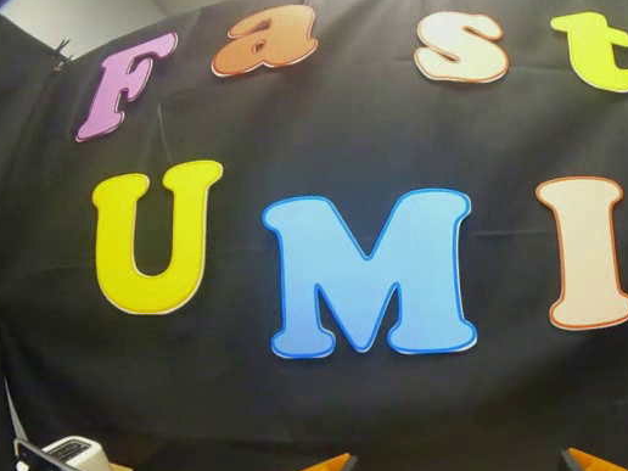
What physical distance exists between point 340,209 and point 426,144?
0.193 meters

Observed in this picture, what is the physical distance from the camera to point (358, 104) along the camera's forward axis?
2.221ft

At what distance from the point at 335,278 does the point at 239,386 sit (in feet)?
0.913

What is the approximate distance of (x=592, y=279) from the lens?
1.691ft

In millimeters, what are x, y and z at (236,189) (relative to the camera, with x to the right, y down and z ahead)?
(-144, -96, 696)

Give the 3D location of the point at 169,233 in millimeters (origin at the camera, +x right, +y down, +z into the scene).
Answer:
(-279, -15, 711)

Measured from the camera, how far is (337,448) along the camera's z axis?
22.62 inches

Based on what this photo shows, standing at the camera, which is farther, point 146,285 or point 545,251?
point 146,285

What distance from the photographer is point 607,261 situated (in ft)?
1.680

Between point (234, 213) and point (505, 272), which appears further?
point (234, 213)

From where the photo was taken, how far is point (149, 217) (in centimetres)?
72.8

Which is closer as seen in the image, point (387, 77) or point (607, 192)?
point (607, 192)

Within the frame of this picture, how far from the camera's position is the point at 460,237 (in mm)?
590

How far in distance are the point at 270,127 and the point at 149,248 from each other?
1.109 ft

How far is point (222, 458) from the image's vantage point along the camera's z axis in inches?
24.55

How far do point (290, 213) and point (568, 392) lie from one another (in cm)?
58.7

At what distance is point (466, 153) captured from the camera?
614 mm

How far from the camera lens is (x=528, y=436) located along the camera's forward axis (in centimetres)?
49.2

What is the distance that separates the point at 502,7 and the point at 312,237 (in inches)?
28.13

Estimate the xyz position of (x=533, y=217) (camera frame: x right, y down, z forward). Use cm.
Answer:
(35.3, -4.4, 56.5)

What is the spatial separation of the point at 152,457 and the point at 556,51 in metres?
1.260
